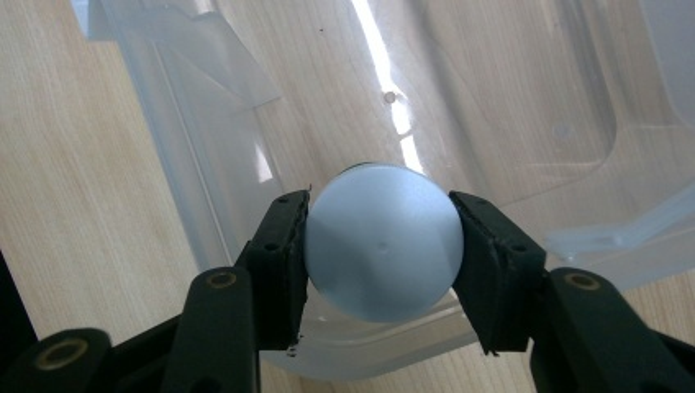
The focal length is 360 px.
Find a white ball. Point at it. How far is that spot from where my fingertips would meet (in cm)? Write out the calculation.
Where the fingertips would meet: at (375, 217), depth ≈ 11.2 cm
White ball: at (384, 231), depth ≈ 8.5 cm
Ahead = object depth - fingertip depth = 8.5 - 11.2 = -2.7 cm
Right of the fingertips ≈ 0.0 cm
Down from the fingertips ≈ 0.2 cm
Straight-line distance = √(ahead² + right² + down²) = √((-2.7)² + 0.0² + 0.2²) = 2.7 cm
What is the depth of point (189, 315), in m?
0.058
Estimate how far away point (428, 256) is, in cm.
8.5
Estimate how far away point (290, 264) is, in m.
0.074
